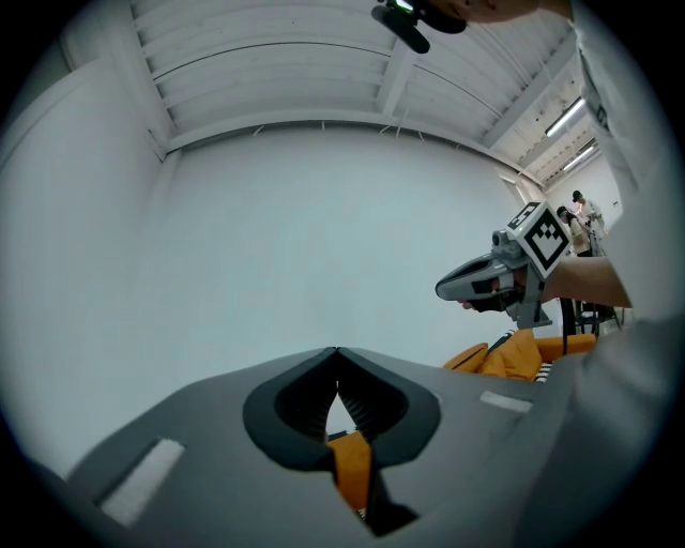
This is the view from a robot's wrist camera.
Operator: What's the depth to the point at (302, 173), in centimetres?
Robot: Maybe 97.0 centimetres.
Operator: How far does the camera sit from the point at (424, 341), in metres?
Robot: Somewhere near 0.782 metres.
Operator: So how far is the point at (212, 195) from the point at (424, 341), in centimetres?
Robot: I get 154.6 centimetres.
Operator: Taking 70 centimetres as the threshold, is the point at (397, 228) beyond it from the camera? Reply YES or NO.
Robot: YES
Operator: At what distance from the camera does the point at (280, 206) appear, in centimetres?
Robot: Somewhere near 87.3 centimetres.
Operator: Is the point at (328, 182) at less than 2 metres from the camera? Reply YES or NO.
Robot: YES
